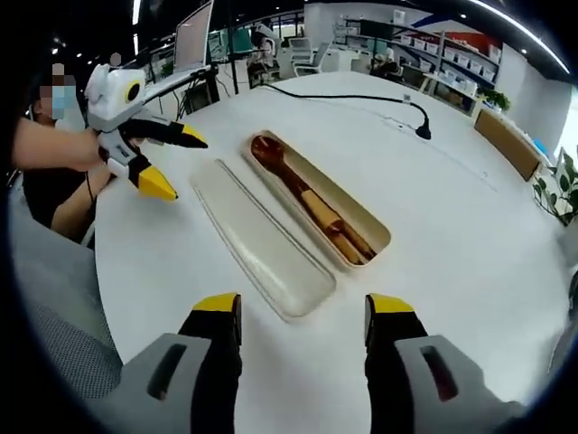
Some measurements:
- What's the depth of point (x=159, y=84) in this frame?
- Roughly 423 millimetres from the viewpoint.
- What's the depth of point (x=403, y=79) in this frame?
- Roughly 3635 millimetres from the viewpoint.
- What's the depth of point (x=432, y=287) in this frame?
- Roughly 139 millimetres from the viewpoint.
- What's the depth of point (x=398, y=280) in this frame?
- Roughly 148 millimetres from the viewpoint.
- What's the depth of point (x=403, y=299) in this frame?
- Roughly 137 millimetres from the viewpoint.
